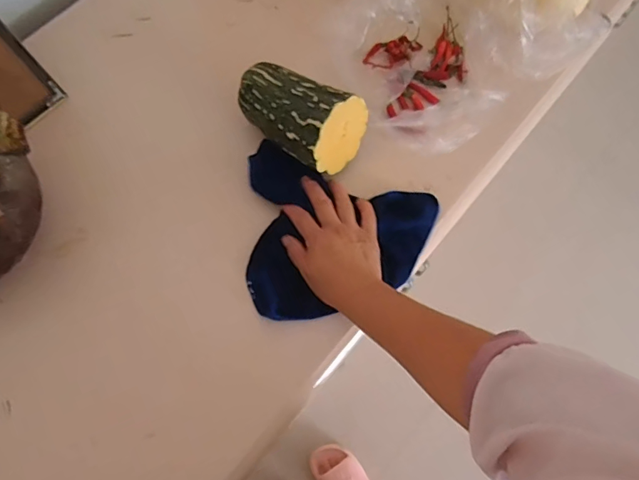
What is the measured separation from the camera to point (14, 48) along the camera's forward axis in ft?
1.720

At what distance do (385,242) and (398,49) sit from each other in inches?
10.96

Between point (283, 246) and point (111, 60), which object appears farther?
point (111, 60)

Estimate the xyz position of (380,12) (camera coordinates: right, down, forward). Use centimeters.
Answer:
(7.9, -29.3, 60.0)

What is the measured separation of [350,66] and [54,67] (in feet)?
1.214

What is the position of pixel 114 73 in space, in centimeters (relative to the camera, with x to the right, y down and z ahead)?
(-27.3, -22.2, 61.8)

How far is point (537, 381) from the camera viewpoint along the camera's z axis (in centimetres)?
29.3

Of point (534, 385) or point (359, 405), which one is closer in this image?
point (534, 385)

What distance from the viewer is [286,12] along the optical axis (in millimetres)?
656

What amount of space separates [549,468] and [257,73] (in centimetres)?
45.2

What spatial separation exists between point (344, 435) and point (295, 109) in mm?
914

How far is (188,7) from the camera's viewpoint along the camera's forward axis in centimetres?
65.0

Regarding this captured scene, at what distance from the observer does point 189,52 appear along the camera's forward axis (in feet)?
2.143

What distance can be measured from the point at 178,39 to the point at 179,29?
0.56 inches

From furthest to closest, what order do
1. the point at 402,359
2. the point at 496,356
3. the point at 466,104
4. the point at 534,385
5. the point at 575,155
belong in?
the point at 575,155
the point at 466,104
the point at 402,359
the point at 496,356
the point at 534,385

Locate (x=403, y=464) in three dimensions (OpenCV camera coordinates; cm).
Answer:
(20.1, 53.1, 110.2)

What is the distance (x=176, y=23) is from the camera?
64.5 centimetres

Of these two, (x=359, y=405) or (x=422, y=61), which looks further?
(x=359, y=405)

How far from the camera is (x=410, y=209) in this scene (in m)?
0.514

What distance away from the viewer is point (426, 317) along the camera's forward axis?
0.413 metres

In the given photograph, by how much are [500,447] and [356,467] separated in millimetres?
929

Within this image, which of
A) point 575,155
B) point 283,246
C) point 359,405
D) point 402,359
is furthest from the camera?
point 575,155

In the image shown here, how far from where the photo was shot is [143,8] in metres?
0.629
